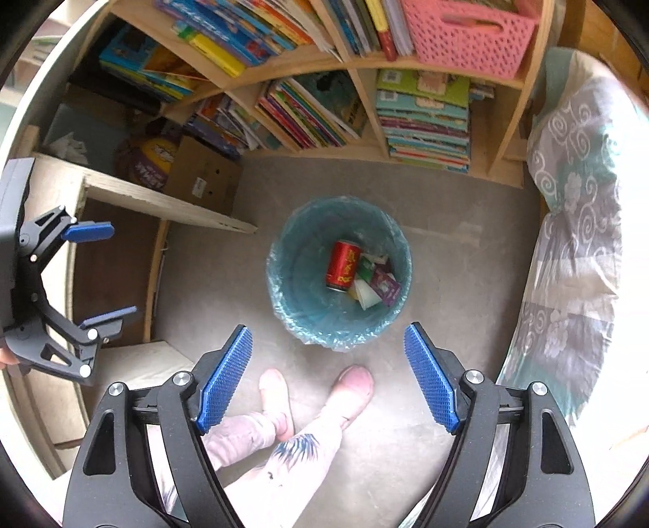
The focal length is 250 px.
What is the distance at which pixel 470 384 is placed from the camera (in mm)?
66

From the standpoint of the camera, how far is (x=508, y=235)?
51.8cm

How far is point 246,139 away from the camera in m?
0.72

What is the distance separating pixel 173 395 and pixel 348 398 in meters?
0.60

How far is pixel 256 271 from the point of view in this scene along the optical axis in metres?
0.76

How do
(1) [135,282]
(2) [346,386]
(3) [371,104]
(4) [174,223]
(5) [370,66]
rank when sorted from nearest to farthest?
(5) [370,66], (3) [371,104], (2) [346,386], (1) [135,282], (4) [174,223]

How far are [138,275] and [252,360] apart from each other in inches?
23.97

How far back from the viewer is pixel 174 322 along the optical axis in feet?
2.89

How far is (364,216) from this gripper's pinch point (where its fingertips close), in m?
0.33

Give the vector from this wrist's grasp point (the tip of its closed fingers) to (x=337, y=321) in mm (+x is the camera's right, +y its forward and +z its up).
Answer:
(17, 338, -72)

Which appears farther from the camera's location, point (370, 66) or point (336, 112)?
point (336, 112)

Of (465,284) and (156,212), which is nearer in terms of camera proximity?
(465,284)

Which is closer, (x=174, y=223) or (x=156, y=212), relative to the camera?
(x=156, y=212)

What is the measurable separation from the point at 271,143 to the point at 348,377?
2.425ft

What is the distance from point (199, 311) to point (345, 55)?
899 mm

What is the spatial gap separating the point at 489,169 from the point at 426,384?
2.045 ft

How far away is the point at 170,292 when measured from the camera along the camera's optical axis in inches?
35.62

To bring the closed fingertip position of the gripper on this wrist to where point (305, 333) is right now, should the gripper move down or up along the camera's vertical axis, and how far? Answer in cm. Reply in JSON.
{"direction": "down", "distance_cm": 7.7}

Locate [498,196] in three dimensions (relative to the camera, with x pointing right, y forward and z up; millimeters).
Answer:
(456, 533, 180)

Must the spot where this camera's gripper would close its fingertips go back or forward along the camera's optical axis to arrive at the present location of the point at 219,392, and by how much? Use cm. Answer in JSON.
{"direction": "back", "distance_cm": 5.6}

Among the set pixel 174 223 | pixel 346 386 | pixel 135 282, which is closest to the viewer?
pixel 346 386

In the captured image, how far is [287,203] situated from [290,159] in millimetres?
156

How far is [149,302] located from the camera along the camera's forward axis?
2.843ft

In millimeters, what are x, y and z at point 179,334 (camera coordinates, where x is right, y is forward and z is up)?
(-609, 865, -291)

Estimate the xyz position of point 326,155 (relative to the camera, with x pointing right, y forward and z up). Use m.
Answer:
(-0.004, 0.708, 0.330)

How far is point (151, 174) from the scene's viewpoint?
20.75 inches

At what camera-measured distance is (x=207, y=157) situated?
25.94 inches
